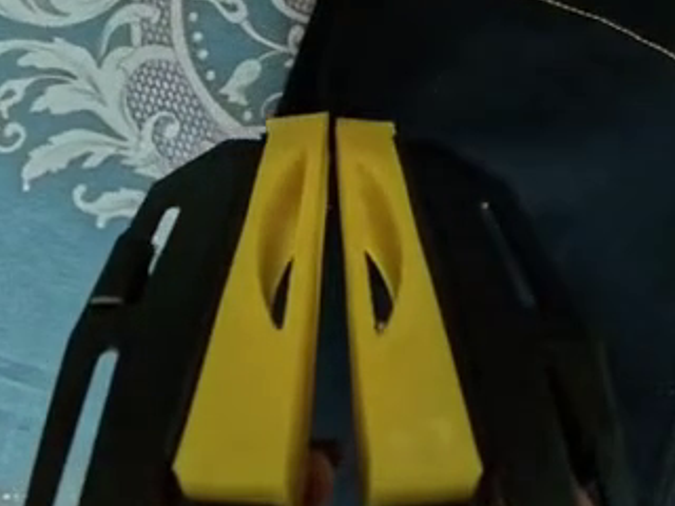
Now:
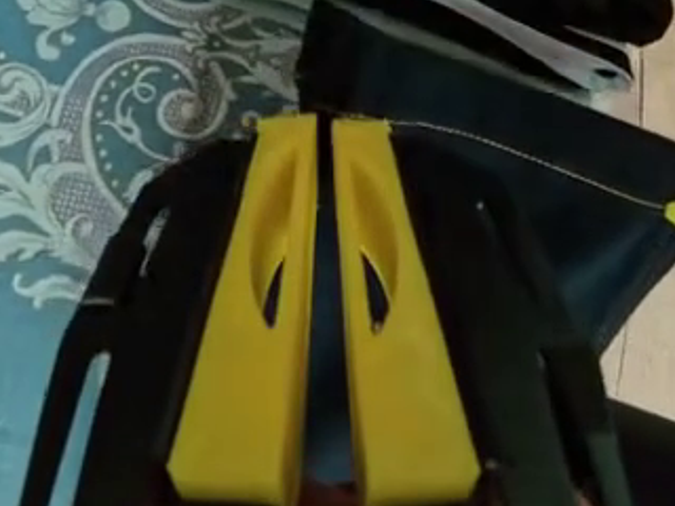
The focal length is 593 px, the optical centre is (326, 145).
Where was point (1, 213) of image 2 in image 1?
[64, 108]
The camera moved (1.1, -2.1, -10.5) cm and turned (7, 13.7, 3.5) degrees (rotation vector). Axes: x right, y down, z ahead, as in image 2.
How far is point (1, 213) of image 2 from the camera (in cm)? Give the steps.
Same point in image 1: (64, 108)
Lens distortion: too large to triangulate
Estimated depth ≈ 36.6 cm
